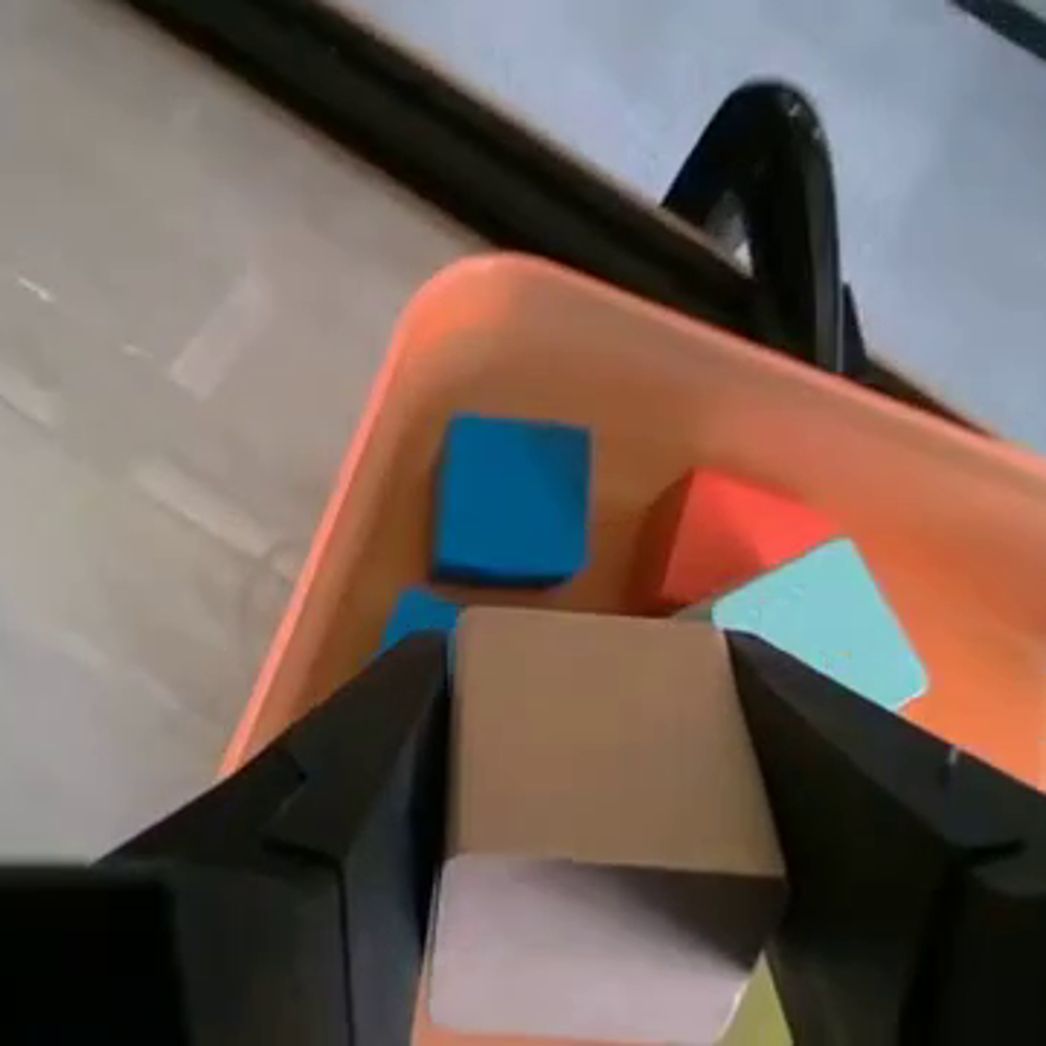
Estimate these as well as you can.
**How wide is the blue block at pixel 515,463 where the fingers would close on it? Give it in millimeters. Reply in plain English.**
The blue block at pixel 515,463 is roughly 31 millimeters across.

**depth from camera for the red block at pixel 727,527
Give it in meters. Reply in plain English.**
The range from the camera to the red block at pixel 727,527 is 0.199 meters.

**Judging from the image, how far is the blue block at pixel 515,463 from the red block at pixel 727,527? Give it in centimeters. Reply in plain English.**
The distance separating the blue block at pixel 515,463 and the red block at pixel 727,527 is roughly 4.7 centimeters.

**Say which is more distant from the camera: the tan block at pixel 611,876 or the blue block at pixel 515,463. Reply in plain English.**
In terms of distance to the camera, between the tan block at pixel 611,876 and the blue block at pixel 515,463 the larger belongs to the blue block.

